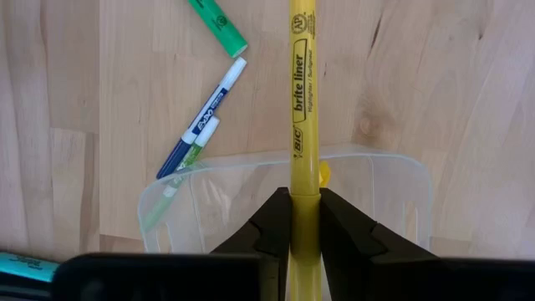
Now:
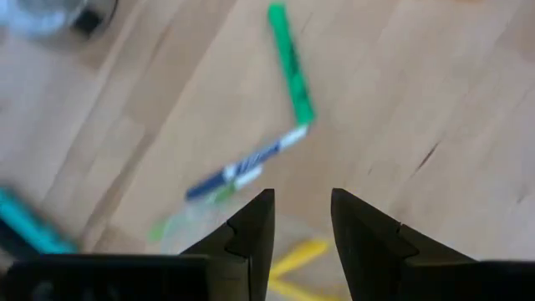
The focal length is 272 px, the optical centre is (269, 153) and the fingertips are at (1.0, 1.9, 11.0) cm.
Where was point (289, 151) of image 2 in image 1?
[237, 87]
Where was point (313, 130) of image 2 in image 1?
[250, 55]
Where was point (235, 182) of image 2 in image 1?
[197, 141]
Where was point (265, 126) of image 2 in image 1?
[200, 74]
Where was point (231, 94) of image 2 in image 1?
[149, 54]
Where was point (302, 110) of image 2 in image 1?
[229, 39]
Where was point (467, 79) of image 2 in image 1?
out of view
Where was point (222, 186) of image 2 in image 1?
[187, 152]
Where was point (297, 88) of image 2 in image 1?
[212, 16]
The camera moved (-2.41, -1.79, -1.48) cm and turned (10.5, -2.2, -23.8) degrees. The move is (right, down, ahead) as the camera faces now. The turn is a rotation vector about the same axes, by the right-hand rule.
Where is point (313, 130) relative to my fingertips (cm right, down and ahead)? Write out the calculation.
Match in image 1: (250, 55)
Lens distortion: small
Corrected for the turn = (250, 55) rotated by (-10.5, 2.2, 23.8) degrees = (290, 110)
Shift in x = 290 - 313 = -23 px
Pixels from centre = 290 - 269 = 21 px
Depth = (focal length × move right - pixels from centre × move ahead) / shift = (272 × (-2.41) - 21 × (-1.48)) / (-23) = (-655.52 - (-31.08)) / (-23) = -624.44 / (-23) = 27.1 cm
Right of the camera = (x - centre x) × depth / focal length = (313 - 269) × 27.1 / 272 = 4.4 cm
Down from the camera = (y - centre y) × depth / focal length = (130 - 153) × 27.1 / 272 = -2.3 cm
Offset = (right, down, depth) - fingertips = (4.4, -2.3, 27.1) - (1.0, 1.9, 11.0) = (3.4, -4.2, 16.1) cm
Between the fingers? no
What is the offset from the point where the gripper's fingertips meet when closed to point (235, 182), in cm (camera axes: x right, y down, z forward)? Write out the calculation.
Match in image 1: (197, 141)
Lens distortion: small
Corrected for the turn = (197, 141) rotated by (-10.5, 2.2, 23.8) degrees = (209, 164)
Shift in x = 209 - 235 = -26 px
Pixels from centre = 209 - 269 = -60 px
Depth = (focal length × move right - pixels from centre × move ahead) / shift = (272 × (-2.41) - (-60) × (-1.48)) / (-26) = (-655.52 - 88.8) / (-26) = -744.32 / (-26) = 28.6 cm
Right of the camera = (x - centre x) × depth / focal length = (235 - 269) × 28.6 / 272 = -3.6 cm
Down from the camera = (y - centre y) × depth / focal length = (182 - 153) × 28.6 / 272 = 3.0 cm
Offset = (right, down, depth) - fingertips = (-3.6, 3.0, 28.6) - (1.0, 1.9, 11.0) = (-4.6, 1.1, 17.6) cm
Between the fingers? no
